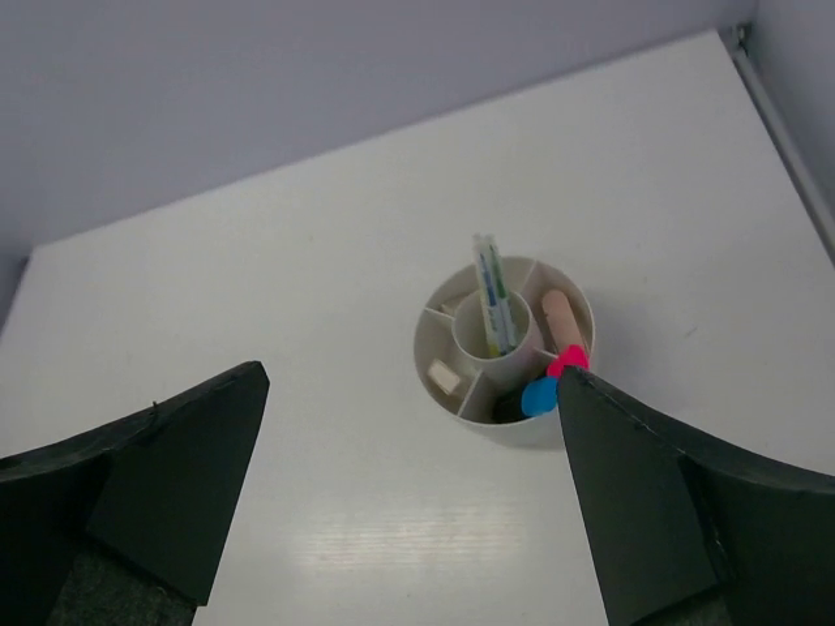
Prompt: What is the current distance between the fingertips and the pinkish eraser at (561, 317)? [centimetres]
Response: roughly 29.7 cm

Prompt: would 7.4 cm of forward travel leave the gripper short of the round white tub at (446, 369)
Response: yes

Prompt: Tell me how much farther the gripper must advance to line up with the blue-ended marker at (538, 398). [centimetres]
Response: roughly 10.9 cm

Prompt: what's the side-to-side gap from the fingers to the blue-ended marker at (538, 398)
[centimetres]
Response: right 8.4 cm

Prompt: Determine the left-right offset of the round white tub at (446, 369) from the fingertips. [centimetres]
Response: right 1.9 cm

